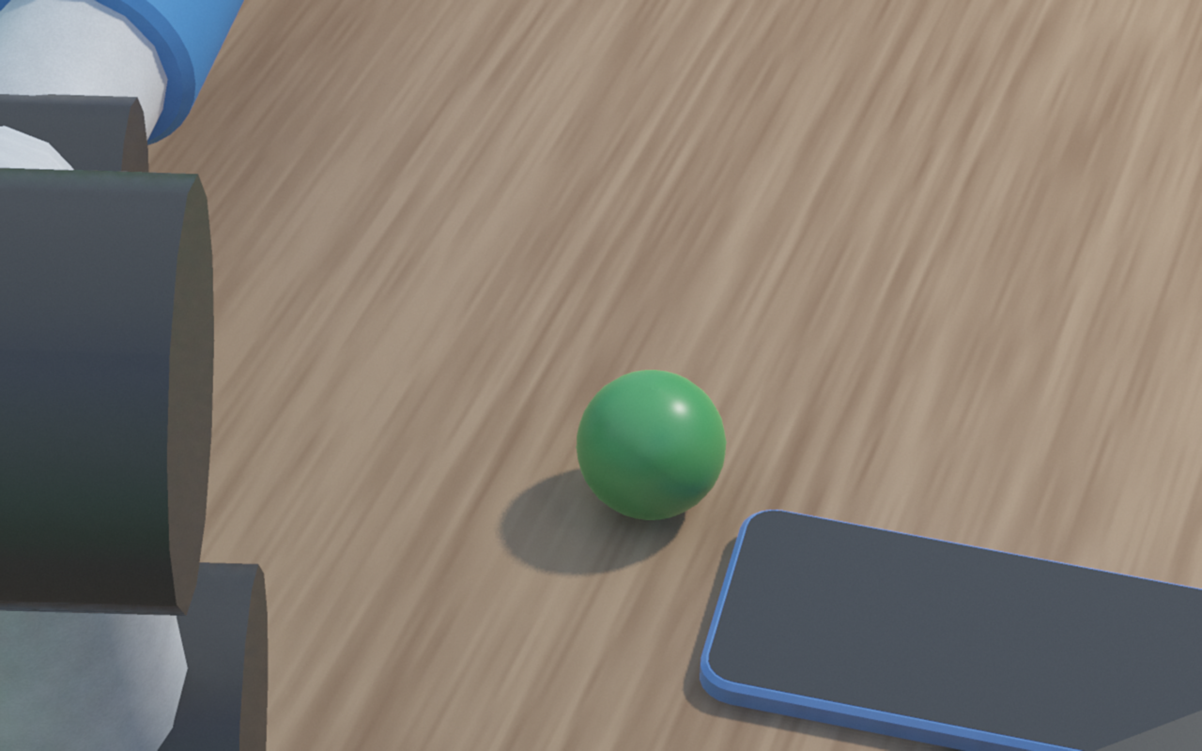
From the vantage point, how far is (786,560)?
905mm

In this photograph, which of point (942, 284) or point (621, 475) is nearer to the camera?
point (621, 475)

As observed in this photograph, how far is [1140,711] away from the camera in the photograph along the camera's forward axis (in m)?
0.86

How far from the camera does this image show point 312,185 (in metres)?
1.04

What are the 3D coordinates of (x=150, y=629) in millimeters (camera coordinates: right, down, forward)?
(-84, 48, 603)

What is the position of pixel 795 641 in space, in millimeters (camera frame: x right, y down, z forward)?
(53, 73, 880)

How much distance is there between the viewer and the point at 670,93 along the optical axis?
1.09 meters

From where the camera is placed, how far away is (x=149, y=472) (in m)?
0.50

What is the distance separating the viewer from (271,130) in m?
1.07

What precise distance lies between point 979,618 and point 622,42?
30.4 cm

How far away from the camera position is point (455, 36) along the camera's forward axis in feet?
3.65

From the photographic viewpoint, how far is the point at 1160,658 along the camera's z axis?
881mm

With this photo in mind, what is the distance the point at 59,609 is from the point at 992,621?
1.344 feet

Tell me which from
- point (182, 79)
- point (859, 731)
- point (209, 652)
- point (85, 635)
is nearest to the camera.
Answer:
point (85, 635)

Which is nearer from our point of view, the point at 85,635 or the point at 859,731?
the point at 85,635

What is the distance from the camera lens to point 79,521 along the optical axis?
50.4 centimetres

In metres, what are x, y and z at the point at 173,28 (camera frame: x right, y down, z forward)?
(-0.126, -0.102, 0.947)

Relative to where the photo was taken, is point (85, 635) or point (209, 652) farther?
point (209, 652)

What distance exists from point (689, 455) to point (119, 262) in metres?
0.41

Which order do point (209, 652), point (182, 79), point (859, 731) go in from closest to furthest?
point (209, 652)
point (859, 731)
point (182, 79)

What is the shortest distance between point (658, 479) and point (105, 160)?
177 mm

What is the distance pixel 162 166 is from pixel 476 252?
0.11 m
